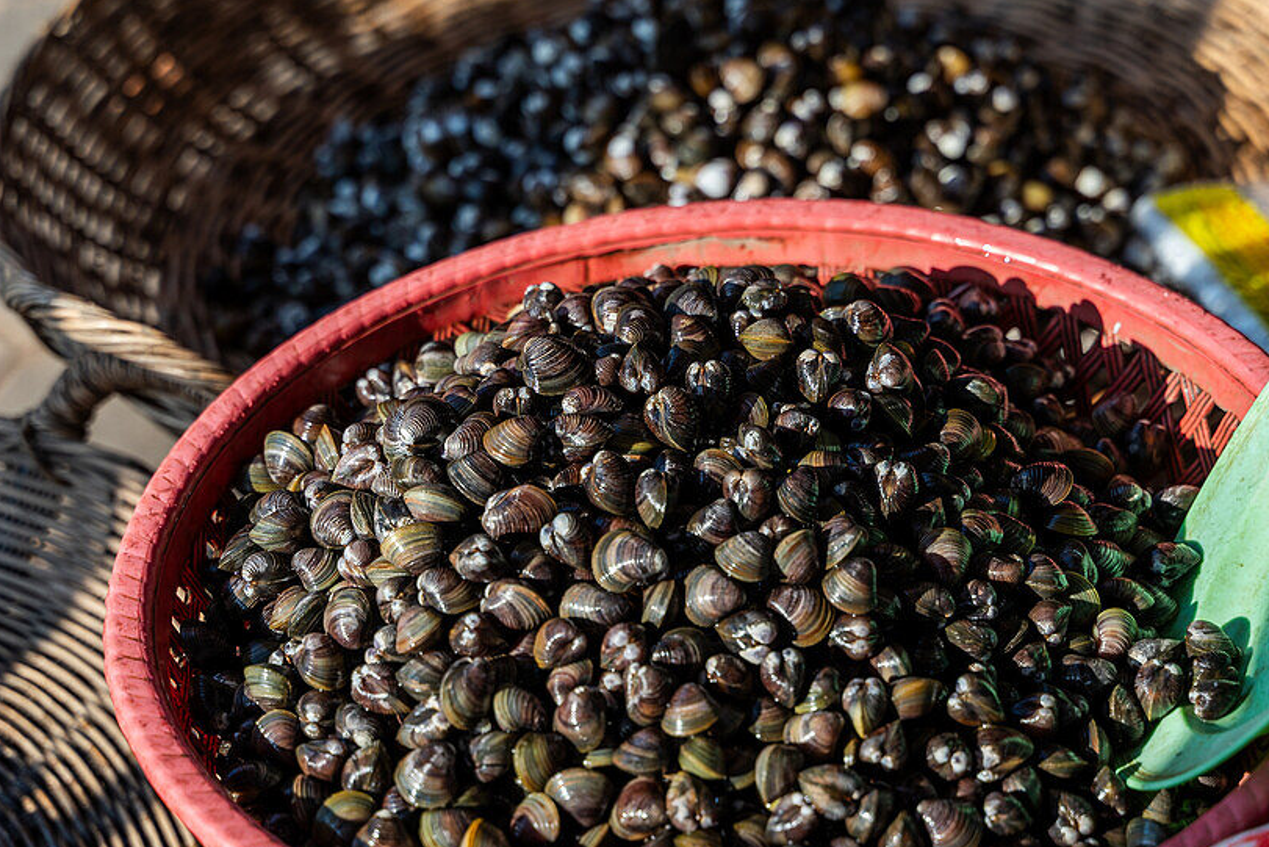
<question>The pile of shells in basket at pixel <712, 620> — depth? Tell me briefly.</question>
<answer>It's about 49.1 centimetres away.</answer>
